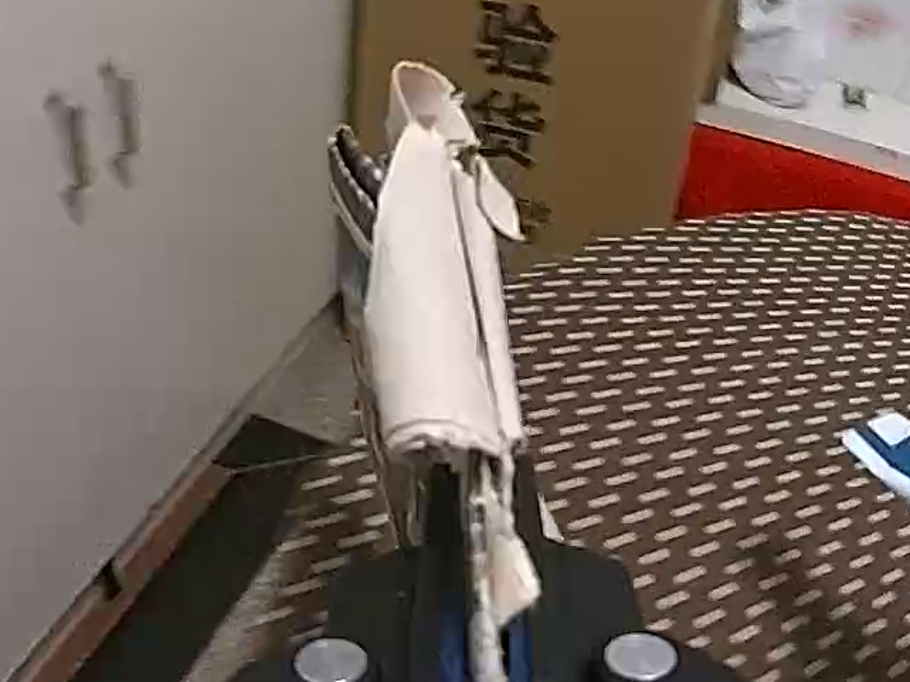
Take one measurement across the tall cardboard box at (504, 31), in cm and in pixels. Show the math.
Physical span ≈ 47.0 cm
Edge pixels: (357, 14), (721, 56)
Apparent span = √((721 − 357)² + (56 − 14)²) = 366 px
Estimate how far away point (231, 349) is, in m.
1.09
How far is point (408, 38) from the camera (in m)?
1.11
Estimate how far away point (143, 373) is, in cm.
90.7
